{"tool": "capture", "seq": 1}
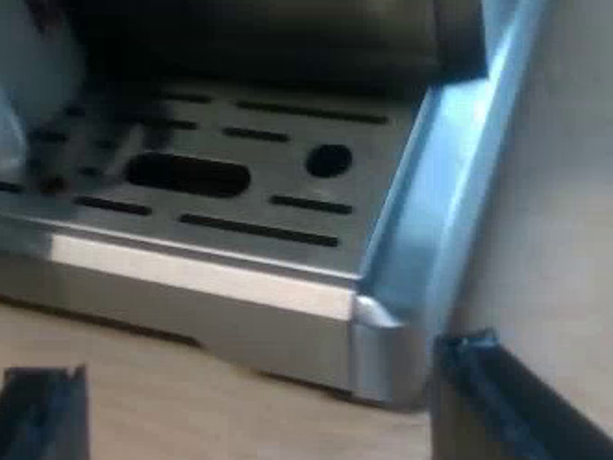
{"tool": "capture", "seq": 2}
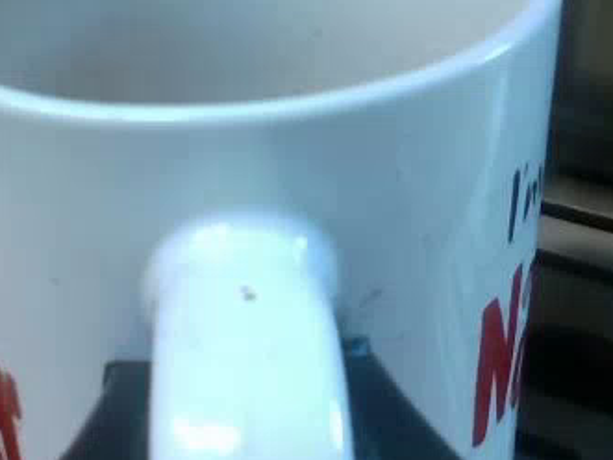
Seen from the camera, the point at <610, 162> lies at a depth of twenty-six centimetres.
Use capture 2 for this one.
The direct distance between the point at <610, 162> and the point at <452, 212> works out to fourteen centimetres.
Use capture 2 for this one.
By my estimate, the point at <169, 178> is eleven centimetres from the camera.
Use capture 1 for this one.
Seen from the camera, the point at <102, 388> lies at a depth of forty-six centimetres.
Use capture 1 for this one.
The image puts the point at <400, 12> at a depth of forty-five centimetres.
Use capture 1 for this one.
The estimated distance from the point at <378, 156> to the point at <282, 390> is ten centimetres.
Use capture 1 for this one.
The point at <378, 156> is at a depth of forty-four centimetres.
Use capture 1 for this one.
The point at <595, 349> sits forty-four centimetres from the camera.
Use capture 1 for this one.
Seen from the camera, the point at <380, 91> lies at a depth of forty-seven centimetres.
